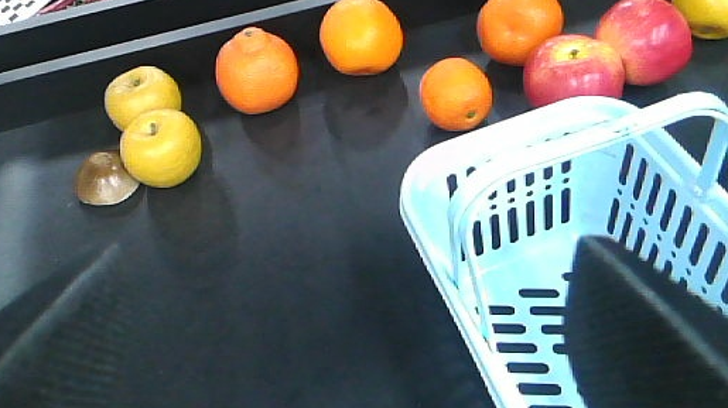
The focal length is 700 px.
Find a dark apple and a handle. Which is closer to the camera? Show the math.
Dark apple: at (568, 67), depth ≈ 66.1 cm
Handle: at (694, 105), depth ≈ 38.7 cm
Depths: 38.7 < 66.1
Answer: handle
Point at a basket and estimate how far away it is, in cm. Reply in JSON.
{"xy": [509, 212], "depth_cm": 59.9}
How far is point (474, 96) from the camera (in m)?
0.694
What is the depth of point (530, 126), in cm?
52.1
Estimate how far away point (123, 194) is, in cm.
72.7
